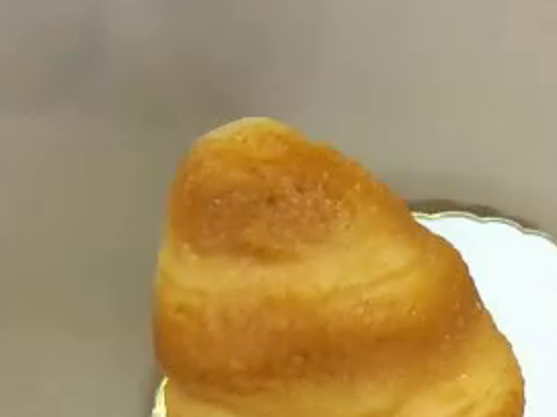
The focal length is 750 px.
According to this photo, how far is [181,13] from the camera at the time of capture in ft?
0.823

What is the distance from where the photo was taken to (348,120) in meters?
0.271

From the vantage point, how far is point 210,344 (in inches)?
3.76

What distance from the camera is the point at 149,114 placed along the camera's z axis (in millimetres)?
260

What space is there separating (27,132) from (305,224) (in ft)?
0.622

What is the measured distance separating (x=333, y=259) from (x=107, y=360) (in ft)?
0.707

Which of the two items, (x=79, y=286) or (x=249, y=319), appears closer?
(x=249, y=319)

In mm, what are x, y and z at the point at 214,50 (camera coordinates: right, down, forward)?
(-22, -55, 257)

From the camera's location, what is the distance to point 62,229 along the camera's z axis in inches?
10.58

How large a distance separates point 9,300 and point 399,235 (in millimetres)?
216

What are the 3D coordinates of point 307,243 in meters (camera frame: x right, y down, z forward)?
(0.004, 0.004, 0.093)

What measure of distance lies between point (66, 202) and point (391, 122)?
12.3cm

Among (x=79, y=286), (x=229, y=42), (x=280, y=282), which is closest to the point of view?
(x=280, y=282)

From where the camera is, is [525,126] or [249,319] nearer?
[249,319]

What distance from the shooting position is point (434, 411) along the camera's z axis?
0.313ft

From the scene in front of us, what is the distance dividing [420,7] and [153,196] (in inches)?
4.67

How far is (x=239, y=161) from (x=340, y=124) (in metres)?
0.180

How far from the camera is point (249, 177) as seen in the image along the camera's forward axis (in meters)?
0.094

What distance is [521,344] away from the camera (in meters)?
0.298

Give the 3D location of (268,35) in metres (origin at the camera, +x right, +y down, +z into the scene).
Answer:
(-0.004, -0.061, 0.257)

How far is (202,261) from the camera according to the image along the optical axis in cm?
9.7

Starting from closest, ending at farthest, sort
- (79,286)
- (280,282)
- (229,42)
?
1. (280,282)
2. (229,42)
3. (79,286)

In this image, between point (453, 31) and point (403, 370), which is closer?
point (403, 370)
